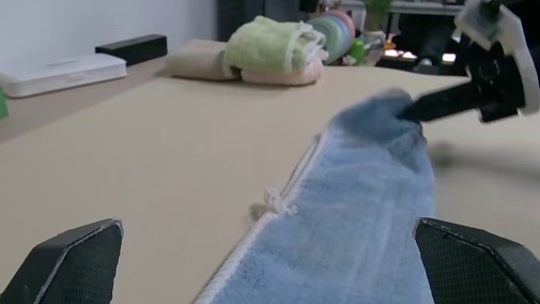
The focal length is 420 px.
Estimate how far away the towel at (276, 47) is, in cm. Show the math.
True size ≈ 16.3 cm
Edge pixels: (230, 40), (327, 55)
Apparent size = √((327 - 230)² + (55 - 40)²) = 98 px
Depth = focal length × true size / apparent size = 420 × 16.3 / 98 = 69.9 cm
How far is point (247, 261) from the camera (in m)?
0.26
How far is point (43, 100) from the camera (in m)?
0.61
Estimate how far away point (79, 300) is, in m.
0.08
